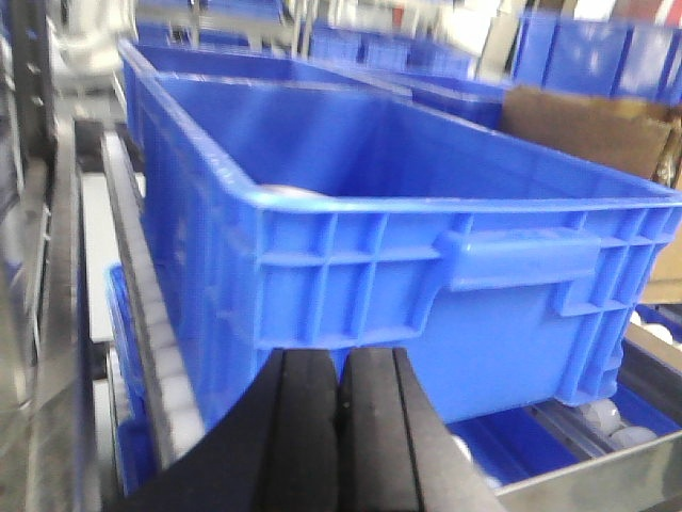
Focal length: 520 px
Prompt: Determine the distance from the cardboard box @ (597, 128) to the metal rail @ (597, 481). (in centimeters)
Response: 40.6 cm

Prompt: depth of the metal rail @ (597, 481)
(in centimeters)
Response: 32.2 cm

Prompt: Find the distance between the cardboard box @ (597, 128) and the camera. (in centimeters)
Response: 59.4 cm

Prompt: How far from the camera would you say the blue bin @ (426, 278) is, in centimeters?
Response: 27.6 cm

Prompt: Which of these is closer to the viewer: point (188, 259) or point (549, 169)?
Response: point (188, 259)

